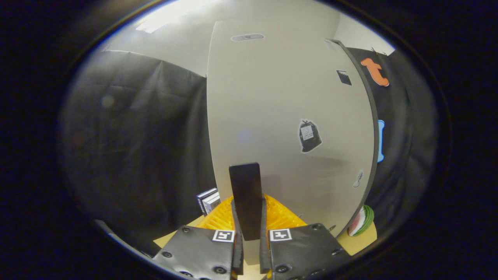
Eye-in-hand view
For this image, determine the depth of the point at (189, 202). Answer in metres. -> about 0.735 m
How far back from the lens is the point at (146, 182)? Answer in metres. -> about 0.505 m
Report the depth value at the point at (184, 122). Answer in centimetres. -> about 81.9 cm
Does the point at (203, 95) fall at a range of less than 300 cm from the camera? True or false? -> true
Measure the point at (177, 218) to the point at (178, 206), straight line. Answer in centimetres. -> about 10.1 cm
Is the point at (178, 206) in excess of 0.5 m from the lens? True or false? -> true
